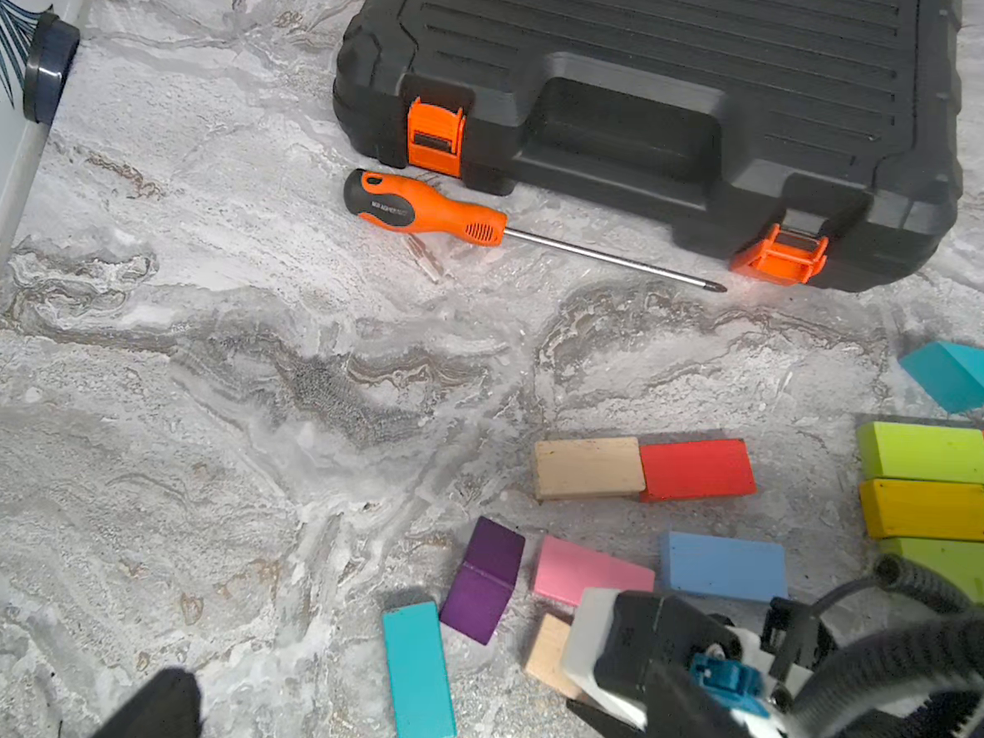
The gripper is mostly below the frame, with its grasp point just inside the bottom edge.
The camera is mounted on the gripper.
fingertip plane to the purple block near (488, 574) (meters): 0.153
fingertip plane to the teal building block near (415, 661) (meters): 0.134
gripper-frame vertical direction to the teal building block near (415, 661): down
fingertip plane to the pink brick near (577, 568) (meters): 0.164
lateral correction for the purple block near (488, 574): right
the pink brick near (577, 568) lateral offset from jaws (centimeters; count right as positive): +8.2
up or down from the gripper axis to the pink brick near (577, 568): down
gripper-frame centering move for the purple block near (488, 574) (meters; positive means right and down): [+0.033, +0.122]
